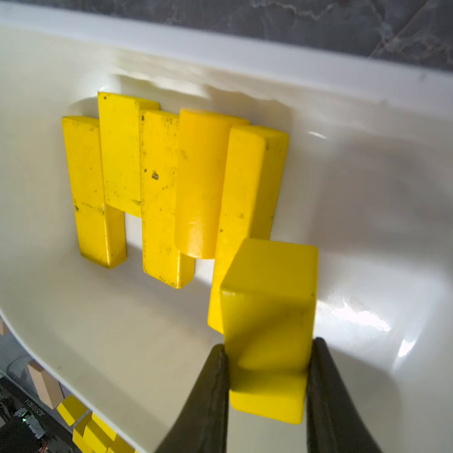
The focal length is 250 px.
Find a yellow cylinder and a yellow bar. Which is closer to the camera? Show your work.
Yellow cylinder: pixel (204, 126), depth ≈ 9.8 cm
Yellow bar: pixel (100, 221), depth ≈ 16.2 cm
Depths: 9.8 < 16.2
Closer to the camera: yellow cylinder
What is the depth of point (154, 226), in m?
0.14
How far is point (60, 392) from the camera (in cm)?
33.3
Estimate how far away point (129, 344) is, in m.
0.16
